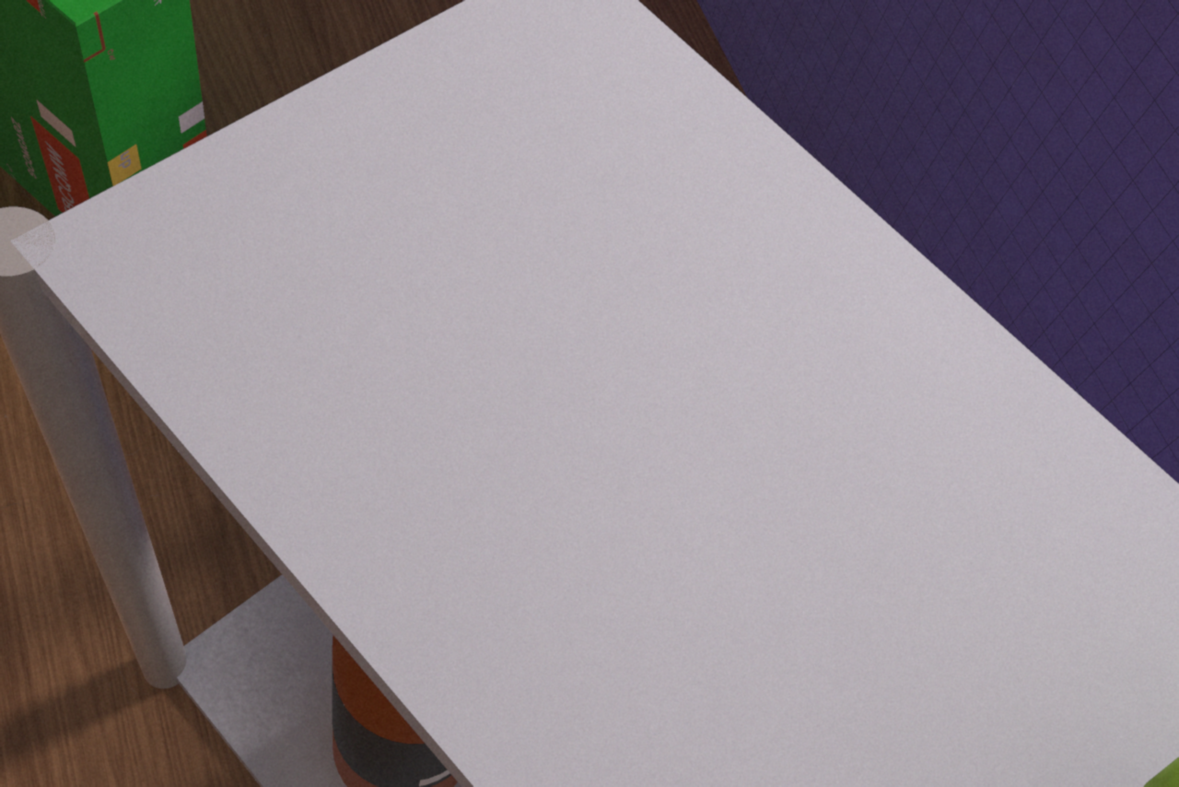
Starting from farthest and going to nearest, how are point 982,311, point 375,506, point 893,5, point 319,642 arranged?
point 893,5 → point 319,642 → point 982,311 → point 375,506

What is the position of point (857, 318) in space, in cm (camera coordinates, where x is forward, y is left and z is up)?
(32.7, -6.8, 1.9)

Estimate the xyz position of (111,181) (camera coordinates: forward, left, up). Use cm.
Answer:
(58.3, 21.5, 9.6)

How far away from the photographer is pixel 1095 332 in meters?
0.555

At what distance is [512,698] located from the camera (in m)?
0.265

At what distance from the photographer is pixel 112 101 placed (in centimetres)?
54.8

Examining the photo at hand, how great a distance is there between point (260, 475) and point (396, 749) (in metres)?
0.212

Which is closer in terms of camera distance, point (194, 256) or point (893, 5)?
point (194, 256)

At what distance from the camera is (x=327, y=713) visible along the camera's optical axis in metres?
0.566

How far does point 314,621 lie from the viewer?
0.585m

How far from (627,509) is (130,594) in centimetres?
25.3

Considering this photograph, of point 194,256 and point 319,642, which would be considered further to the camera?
point 319,642

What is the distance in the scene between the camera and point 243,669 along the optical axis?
569 mm

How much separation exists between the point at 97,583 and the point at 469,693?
37.8 centimetres

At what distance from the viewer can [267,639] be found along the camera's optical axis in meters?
0.577

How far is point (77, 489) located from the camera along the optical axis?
15.37 inches

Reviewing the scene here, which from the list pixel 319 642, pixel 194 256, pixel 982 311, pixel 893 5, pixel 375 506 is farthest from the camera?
pixel 893 5

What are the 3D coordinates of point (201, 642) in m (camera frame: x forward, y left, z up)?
(0.571, 0.171, -0.110)

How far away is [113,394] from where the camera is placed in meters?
0.631

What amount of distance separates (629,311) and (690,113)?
0.223 ft

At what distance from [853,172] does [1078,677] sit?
45.7 cm

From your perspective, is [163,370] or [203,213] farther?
[203,213]

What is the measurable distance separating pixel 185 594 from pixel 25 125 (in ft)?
0.773
